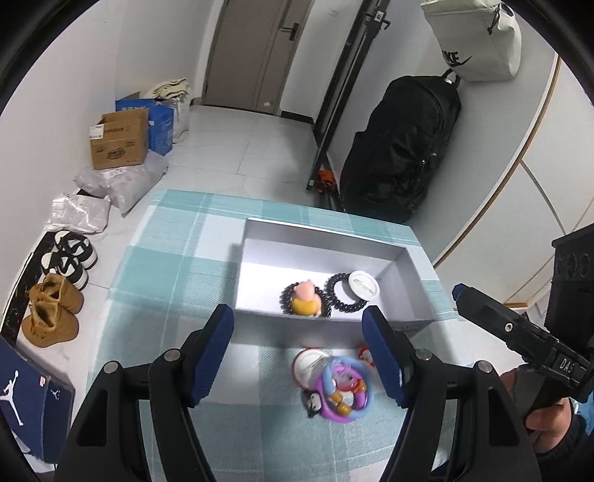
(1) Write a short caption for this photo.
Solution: Gripper over a checked tablecloth in a hallway
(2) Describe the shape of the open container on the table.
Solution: It is a shallow rectangular box with an open top.
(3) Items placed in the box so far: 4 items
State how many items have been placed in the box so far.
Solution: 4 items
(4) Which is at less depth: pixel (x=424, y=317) or the black backpack @ (x=401, y=148)?
Solution: Pixel (x=424, y=317).
(5) Any idea how far the teal plaid tablecloth @ (x=167, y=282) is from the grey open box @ (x=319, y=237)?
Solution: ~162 millimetres.
(6) For the red-rimmed badge @ (x=306, y=365) and the white round badge @ (x=364, y=286), which is farther from the camera?
Solution: The white round badge.
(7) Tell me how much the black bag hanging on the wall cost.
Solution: Can't tell from the photo.
